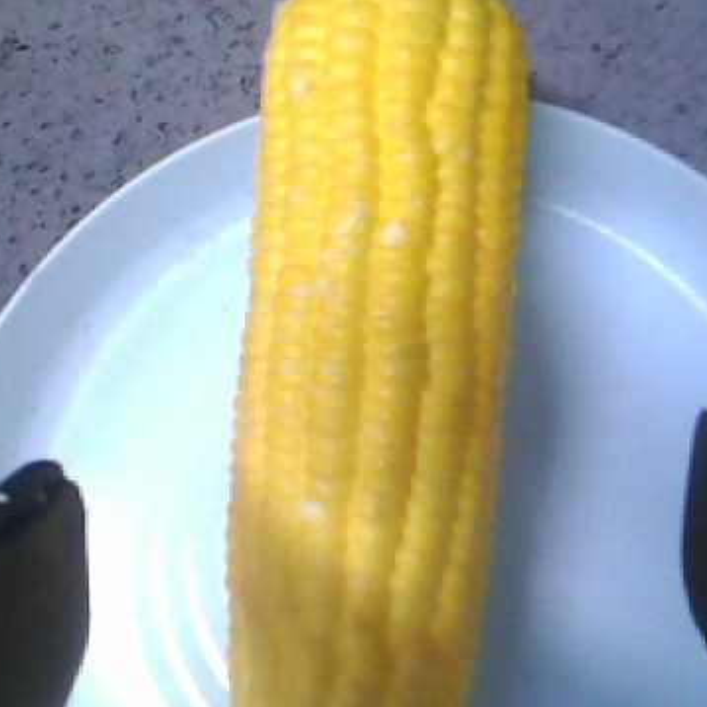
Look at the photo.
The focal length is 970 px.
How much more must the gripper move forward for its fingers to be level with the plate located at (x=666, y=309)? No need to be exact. 87 mm.
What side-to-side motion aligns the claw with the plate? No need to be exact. Right 57 mm.
